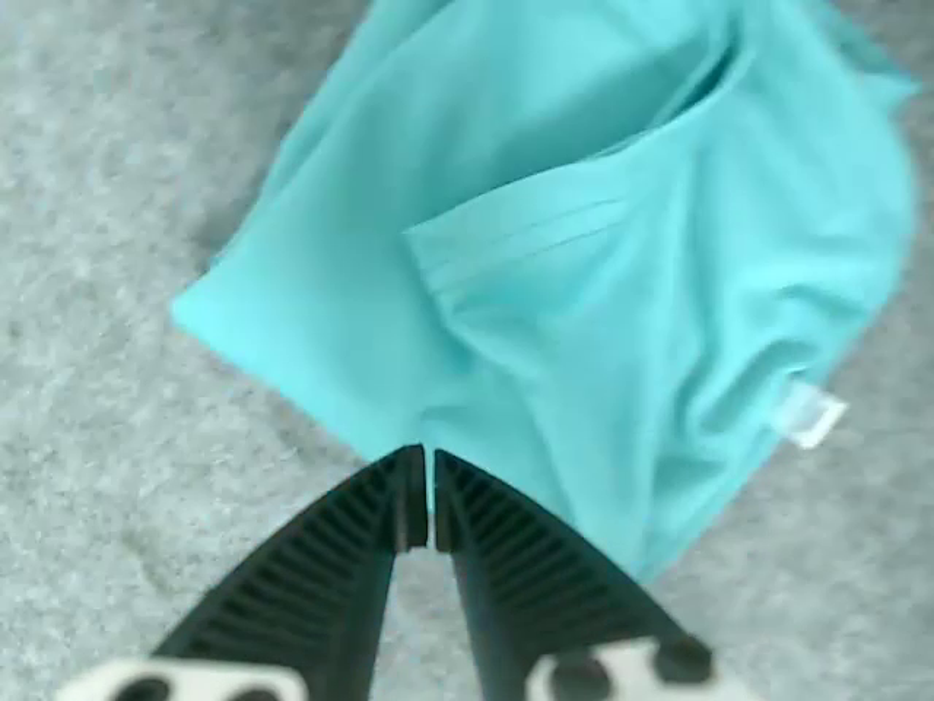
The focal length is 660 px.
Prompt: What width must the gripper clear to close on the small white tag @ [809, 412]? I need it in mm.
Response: 17 mm

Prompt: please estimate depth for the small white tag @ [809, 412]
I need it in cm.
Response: 19.5 cm

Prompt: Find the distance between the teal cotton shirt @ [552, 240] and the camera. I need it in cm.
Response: 18.4 cm

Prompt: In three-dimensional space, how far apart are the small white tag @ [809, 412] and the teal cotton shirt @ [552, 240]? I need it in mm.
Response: 92 mm

